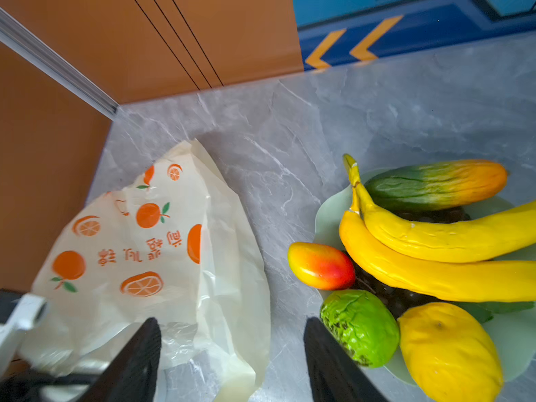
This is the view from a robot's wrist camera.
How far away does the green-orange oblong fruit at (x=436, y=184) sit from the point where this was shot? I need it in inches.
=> 9.6 in
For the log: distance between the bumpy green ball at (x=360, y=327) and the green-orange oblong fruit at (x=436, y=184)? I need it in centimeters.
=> 16.2 cm
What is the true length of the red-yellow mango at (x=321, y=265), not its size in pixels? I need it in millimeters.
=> 78 mm
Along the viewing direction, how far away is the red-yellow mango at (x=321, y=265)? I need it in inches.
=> 10.6 in
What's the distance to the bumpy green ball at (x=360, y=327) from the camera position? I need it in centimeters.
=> 22.1 cm
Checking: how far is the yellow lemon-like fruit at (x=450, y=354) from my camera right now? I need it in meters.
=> 0.189 m
